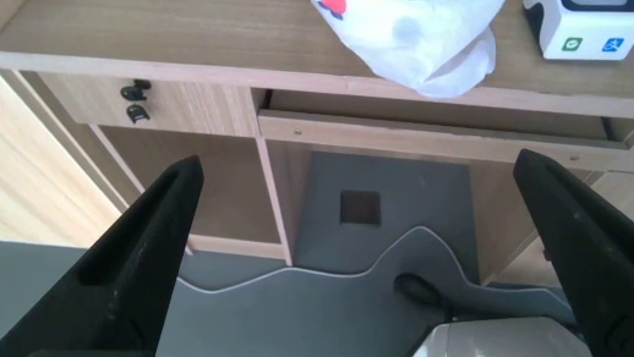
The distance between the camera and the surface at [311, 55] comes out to 492 millimetres.
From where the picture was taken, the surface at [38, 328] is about 74 millimetres away.
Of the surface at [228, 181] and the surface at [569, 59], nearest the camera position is the surface at [569, 59].
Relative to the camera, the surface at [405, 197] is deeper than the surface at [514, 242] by 351 millimetres.
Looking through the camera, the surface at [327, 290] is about 1058 millimetres away.
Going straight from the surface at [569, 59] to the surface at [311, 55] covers 302 millimetres.
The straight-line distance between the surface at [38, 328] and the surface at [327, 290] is 1022 millimetres.
